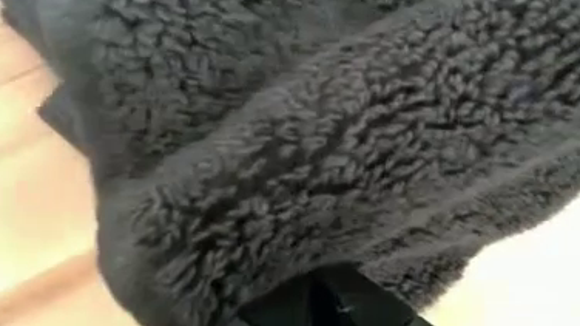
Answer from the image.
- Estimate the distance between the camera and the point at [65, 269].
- 132 millimetres
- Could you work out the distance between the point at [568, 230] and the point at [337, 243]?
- 115 millimetres
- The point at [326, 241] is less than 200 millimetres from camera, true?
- yes
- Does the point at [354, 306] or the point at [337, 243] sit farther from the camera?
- the point at [337, 243]
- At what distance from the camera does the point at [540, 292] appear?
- 178 millimetres
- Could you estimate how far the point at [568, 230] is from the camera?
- 177 millimetres
